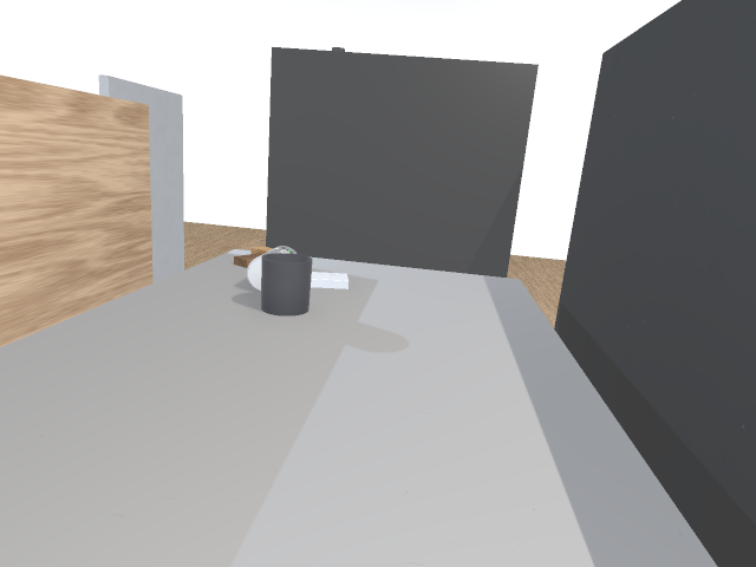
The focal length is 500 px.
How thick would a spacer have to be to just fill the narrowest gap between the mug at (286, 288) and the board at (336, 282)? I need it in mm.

approx. 93 mm

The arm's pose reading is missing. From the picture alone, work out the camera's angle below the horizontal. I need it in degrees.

approx. 14 degrees

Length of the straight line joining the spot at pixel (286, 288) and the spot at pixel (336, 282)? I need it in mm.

approx. 203 mm

